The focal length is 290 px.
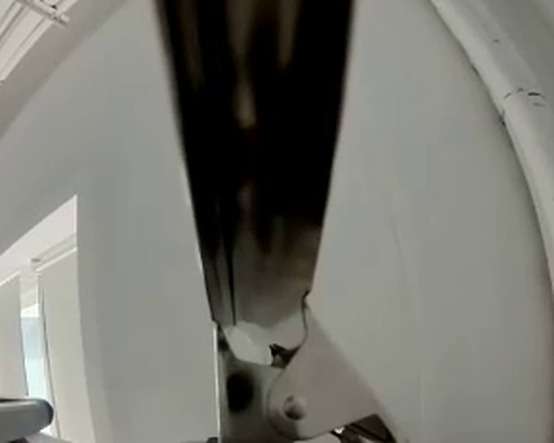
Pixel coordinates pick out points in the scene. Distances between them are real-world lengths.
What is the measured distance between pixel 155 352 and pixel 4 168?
5.379 feet

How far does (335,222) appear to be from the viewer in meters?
0.568

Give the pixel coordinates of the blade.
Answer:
[253,94]

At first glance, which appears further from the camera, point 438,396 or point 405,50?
point 405,50

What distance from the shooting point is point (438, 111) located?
0.571 metres

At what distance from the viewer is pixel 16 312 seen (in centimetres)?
109.9

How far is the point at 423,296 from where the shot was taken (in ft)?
1.562

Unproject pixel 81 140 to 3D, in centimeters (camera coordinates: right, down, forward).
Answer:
(-74.5, -35.6, 99.4)

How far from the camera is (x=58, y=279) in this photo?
3.445 feet

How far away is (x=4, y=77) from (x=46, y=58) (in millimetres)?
337

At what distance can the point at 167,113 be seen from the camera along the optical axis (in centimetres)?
83.7

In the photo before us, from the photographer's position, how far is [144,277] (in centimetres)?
68.0

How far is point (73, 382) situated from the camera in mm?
839

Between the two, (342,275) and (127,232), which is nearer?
(342,275)

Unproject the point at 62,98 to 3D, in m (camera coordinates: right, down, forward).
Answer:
(-1.019, -0.673, 1.200)

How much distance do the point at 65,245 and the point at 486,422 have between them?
5.001 ft

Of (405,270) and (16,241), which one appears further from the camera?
(16,241)

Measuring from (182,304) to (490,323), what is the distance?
0.619 m
